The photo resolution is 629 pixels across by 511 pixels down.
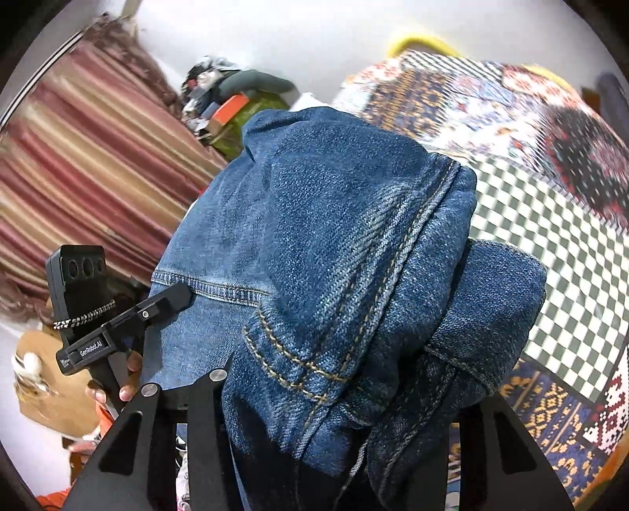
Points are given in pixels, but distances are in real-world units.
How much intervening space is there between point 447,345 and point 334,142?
0.301 ft

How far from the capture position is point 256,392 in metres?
0.064

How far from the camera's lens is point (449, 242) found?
64mm

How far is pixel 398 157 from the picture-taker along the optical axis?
0.086 m

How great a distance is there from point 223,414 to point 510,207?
29.6 cm

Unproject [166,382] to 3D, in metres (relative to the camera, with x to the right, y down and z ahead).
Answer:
(-0.102, 0.081, 0.126)

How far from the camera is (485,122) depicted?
0.826 ft

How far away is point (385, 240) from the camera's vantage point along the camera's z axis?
0.064 m

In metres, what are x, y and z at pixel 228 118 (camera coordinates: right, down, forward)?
(-0.516, -0.857, 1.167)

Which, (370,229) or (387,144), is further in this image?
(387,144)

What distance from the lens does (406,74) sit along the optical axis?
1.284ft

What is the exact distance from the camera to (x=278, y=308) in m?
0.073

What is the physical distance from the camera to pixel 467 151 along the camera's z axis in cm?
24.7

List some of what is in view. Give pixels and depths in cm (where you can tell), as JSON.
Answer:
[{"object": "jeans", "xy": [334, 256], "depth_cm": 6.8}, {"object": "cluttered shelf", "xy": [228, 105], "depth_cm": 113.7}, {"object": "striped curtain", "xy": [79, 164]}]

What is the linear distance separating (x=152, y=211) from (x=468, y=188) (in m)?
1.756

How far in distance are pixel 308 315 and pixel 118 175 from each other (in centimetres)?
180.0

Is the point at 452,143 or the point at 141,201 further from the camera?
the point at 141,201
